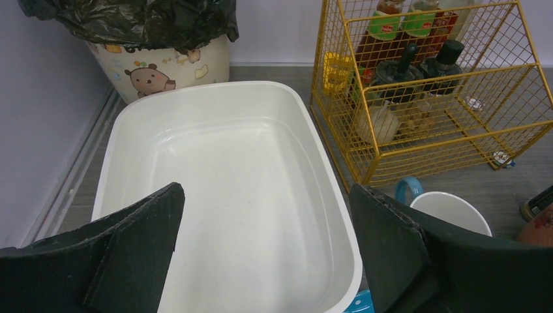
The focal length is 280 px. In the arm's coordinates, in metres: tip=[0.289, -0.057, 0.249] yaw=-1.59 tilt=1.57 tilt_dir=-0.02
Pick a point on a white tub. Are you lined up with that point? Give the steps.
White tub: pixel (222, 138)
Where the gripper would land if lowered vertically: (269, 302)
Offset right in the image: about -0.083 m
Offset up in the image: about 0.250 m
Image right, in the arm's axes = (cos(yaw), sin(yaw)) = (cos(-1.59), sin(-1.59)) = (-0.019, -1.000)
Image up, in the arm's axes = (-sin(yaw), cos(yaw)) = (1.000, -0.019)
Move = offset right * image right + offset up * image up = -0.083 * (-0.019, -1.000) + 0.250 * (1.000, -0.019) = (0.252, 0.078) m
Goal = tip + move = (0.289, -0.057) + (0.252, 0.078) = (0.541, 0.021) m
Length of the move = sqrt(0.252^2 + 0.078^2) = 0.264 m
Lined up (within 0.02 m)? 0.264 >= 0.02, so no
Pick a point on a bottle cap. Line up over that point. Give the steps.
Bottle cap: pixel (452, 49)
Where the gripper would land if lowered vertically: (269, 302)
Offset right in the image: about 0.224 m
Offset up in the image: about 0.244 m
Image right, in the arm's axes = (cos(yaw), sin(yaw)) = (cos(-1.59), sin(-1.59)) = (-0.019, -1.000)
Image up, in the arm's axes = (-sin(yaw), cos(yaw)) = (1.000, -0.019)
Move = offset right * image right + offset up * image up = 0.224 * (-0.019, -1.000) + 0.244 * (1.000, -0.019) = (0.240, -0.229) m
Goal = tip + move = (0.289, -0.057) + (0.240, -0.229) = (0.529, -0.286) m
Length of the move = sqrt(0.240^2 + (-0.229)^2) = 0.332 m
Lined up to begin with (within 0.02 m)? 0.332 >= 0.02, so no
